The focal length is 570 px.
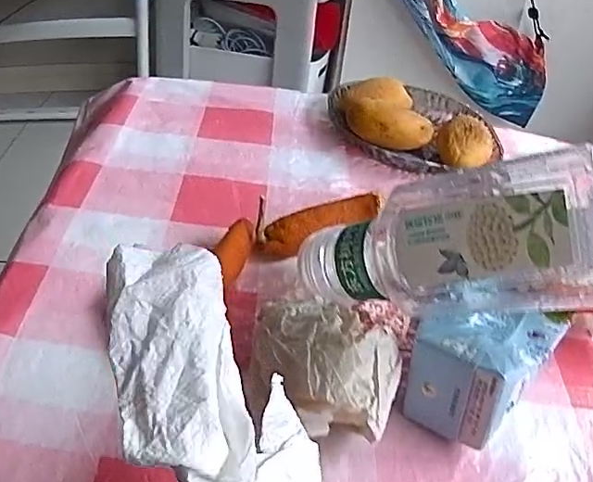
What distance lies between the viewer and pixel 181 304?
0.124m

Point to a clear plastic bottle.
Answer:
(490, 240)

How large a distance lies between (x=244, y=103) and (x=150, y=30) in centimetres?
113.5

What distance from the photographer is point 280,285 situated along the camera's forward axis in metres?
0.341

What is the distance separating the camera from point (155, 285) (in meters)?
0.126

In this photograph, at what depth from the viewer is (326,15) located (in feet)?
4.791

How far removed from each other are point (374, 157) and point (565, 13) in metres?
1.225

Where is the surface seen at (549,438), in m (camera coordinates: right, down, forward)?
(0.140, 0.098, 0.275)

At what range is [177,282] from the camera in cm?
12.7

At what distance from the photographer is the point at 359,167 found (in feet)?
1.562

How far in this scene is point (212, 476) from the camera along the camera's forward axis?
10.6cm

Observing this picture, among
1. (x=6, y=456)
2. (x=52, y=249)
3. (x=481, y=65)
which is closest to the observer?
(x=6, y=456)

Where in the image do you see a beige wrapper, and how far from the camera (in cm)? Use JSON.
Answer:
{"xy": [328, 354], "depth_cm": 24.3}

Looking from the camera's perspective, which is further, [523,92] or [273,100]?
[523,92]

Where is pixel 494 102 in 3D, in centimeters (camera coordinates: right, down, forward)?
(53.9, -39.2, 147.5)

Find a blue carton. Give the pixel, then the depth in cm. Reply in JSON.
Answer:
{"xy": [475, 379], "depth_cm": 24.2}

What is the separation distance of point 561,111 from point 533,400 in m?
1.465

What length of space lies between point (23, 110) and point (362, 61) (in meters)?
0.998

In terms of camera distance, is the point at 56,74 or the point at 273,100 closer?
the point at 273,100

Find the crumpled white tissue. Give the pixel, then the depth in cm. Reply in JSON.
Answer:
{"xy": [183, 349], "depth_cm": 11.9}

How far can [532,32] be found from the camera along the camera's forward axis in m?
1.366
